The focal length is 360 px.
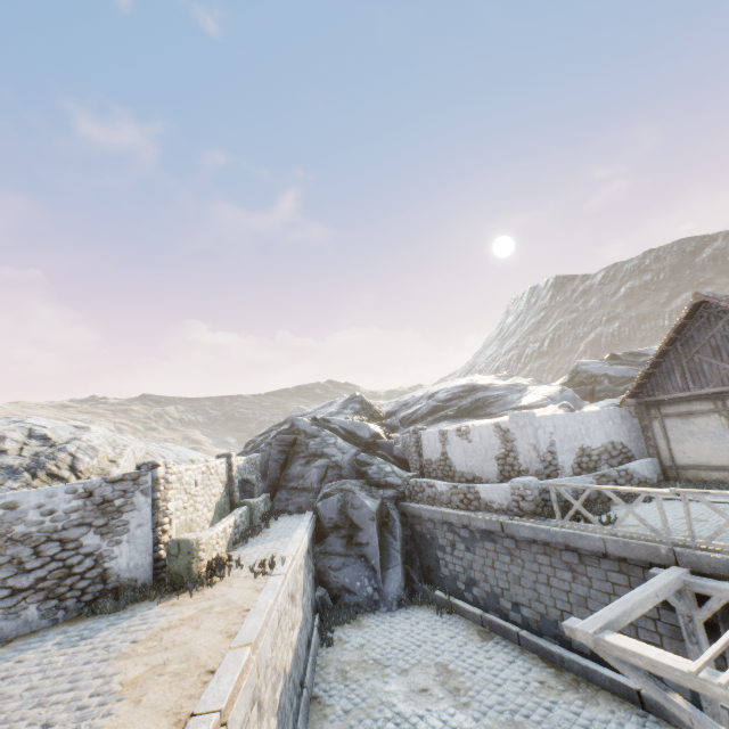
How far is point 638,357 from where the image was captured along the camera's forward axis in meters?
30.3

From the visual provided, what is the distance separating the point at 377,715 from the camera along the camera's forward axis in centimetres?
853

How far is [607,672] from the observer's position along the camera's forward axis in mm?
8367

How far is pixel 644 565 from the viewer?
8141 millimetres

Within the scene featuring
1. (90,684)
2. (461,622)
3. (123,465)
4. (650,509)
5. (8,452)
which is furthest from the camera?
(123,465)

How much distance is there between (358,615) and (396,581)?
6.02 ft

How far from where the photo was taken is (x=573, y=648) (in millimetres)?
9203

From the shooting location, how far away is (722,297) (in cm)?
1177

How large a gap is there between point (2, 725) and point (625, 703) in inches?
442

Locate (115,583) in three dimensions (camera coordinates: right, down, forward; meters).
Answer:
(-6.01, 5.29, 8.80)

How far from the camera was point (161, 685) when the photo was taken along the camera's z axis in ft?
17.2

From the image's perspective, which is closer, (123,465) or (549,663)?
(549,663)

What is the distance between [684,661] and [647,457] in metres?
10.8

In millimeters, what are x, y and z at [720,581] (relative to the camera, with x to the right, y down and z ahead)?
(6355, 3874, 6508)

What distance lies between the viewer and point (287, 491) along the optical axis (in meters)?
18.7

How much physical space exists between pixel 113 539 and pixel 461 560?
10770mm

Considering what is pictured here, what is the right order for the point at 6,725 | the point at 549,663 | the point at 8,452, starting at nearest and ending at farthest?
the point at 6,725 < the point at 549,663 < the point at 8,452

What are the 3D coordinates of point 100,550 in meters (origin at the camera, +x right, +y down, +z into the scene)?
(-6.35, 4.48, 8.77)

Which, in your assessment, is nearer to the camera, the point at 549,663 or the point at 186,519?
the point at 549,663

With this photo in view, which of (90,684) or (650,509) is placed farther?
(650,509)

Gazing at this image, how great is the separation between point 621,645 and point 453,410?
21.7m

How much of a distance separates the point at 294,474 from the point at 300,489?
3.09ft

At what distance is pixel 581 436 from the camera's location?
1273 cm
